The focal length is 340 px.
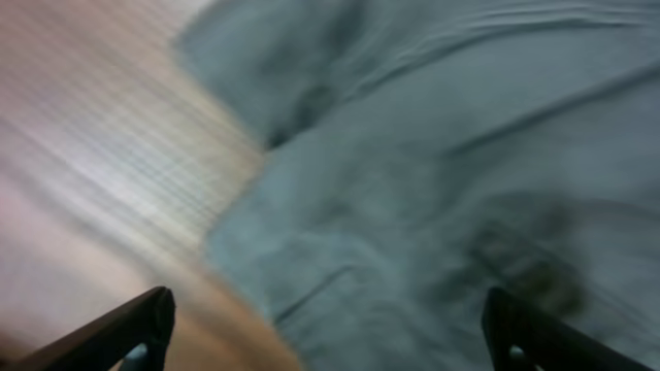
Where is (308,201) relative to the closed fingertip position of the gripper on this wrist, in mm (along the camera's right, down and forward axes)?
(-10, -26, 74)

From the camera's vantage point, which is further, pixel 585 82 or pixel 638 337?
pixel 638 337

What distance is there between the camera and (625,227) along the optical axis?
0.532 feet

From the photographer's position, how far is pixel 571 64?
14.7 cm

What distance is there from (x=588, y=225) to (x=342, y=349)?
5.66 inches

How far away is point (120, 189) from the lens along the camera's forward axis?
17.4 centimetres

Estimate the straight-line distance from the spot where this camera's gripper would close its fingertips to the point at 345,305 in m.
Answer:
0.09

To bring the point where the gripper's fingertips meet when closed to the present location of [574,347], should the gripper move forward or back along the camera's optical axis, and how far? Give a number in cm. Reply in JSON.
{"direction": "back", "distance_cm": 3.3}

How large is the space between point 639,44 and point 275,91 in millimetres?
161

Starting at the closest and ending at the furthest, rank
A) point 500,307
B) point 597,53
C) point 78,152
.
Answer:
point 500,307 → point 597,53 → point 78,152

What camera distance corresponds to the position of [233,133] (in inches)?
6.42

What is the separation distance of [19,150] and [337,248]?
0.568ft

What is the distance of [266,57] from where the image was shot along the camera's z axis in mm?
154

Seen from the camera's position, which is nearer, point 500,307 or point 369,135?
point 500,307

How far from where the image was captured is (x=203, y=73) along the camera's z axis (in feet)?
0.52

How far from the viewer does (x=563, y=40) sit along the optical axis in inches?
5.70

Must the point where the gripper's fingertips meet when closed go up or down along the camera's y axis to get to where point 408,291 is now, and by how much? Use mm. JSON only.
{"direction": "down", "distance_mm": 22}

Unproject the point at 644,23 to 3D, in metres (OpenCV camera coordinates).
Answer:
(0.133, -0.069, 0.141)

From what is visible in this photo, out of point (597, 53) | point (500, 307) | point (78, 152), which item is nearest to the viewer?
point (500, 307)

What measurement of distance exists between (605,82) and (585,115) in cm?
1.6

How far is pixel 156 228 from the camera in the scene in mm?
178

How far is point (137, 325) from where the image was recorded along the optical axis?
0.256 ft

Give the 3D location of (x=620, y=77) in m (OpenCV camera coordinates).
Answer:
(0.128, -0.048, 0.147)

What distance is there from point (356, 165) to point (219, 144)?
68 millimetres

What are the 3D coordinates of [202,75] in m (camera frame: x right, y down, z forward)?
(-0.061, -0.052, 0.157)

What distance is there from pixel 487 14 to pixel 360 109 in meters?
0.07
